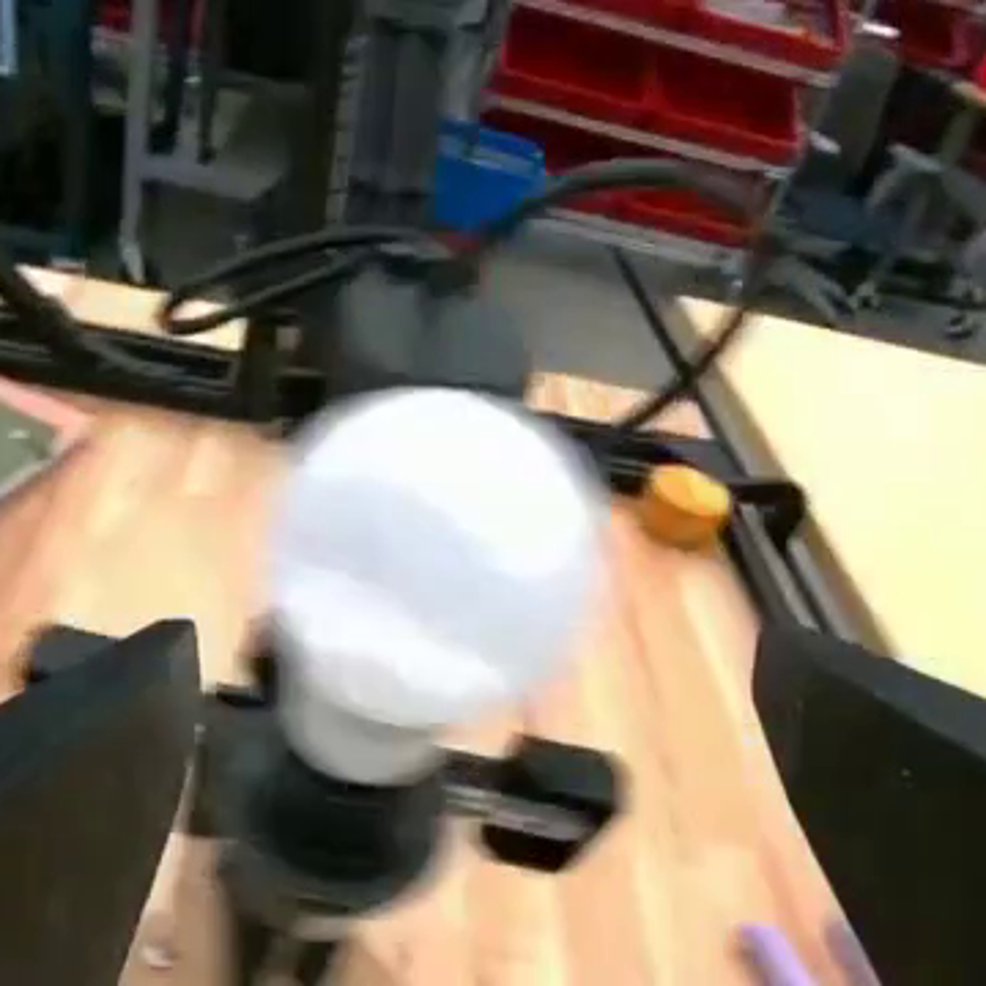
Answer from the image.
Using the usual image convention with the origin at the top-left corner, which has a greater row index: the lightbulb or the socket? The socket
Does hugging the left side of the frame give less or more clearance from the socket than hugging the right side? Less
